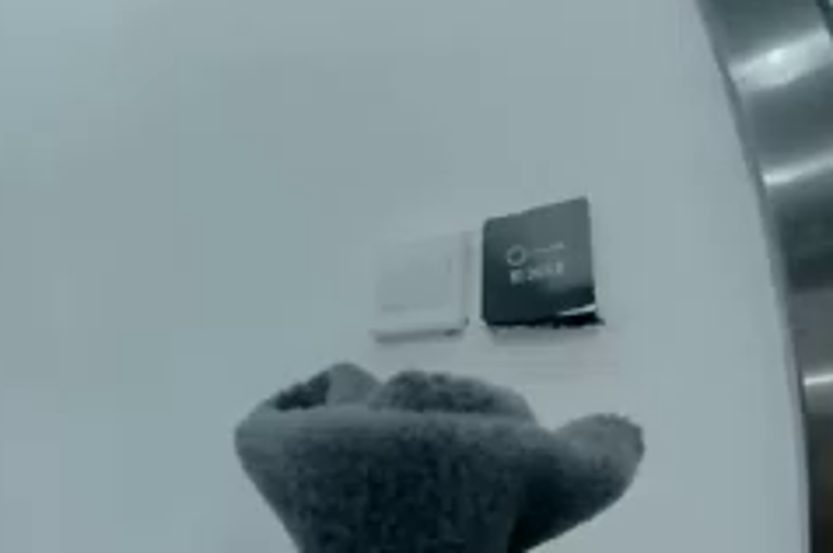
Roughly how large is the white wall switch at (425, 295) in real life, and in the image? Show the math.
Physical size ~ 8.1 cm
Edges: (425, 239), (425, 337)
Size in the image = 337 - 239 = 98 px
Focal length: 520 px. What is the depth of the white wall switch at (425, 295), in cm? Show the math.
Distance from the camera = focal length * physical size / size in the image = 520 * 8.1 / 98 = 43.0 cm
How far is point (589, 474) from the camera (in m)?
0.09
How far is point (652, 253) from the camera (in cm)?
31.7
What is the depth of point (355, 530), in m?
0.08
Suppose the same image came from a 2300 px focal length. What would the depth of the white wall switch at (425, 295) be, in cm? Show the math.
Distance from the camera = focal length * physical size / size in the image = 2300 * 8.1 / 98 = 190.1 cm
